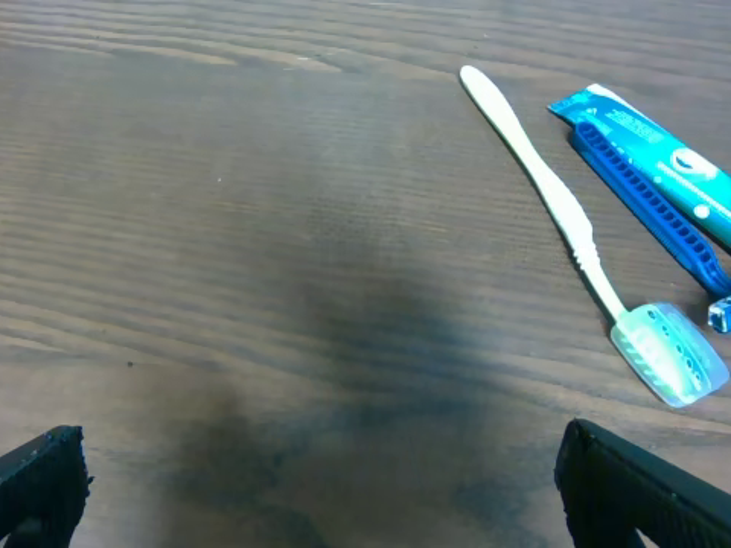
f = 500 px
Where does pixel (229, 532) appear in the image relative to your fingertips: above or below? below
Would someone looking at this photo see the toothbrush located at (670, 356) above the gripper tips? yes
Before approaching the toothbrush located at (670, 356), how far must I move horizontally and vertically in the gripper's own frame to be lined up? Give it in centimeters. 13.1 right and 3.3 down
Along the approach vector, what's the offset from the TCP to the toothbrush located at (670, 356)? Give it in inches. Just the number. 3.0
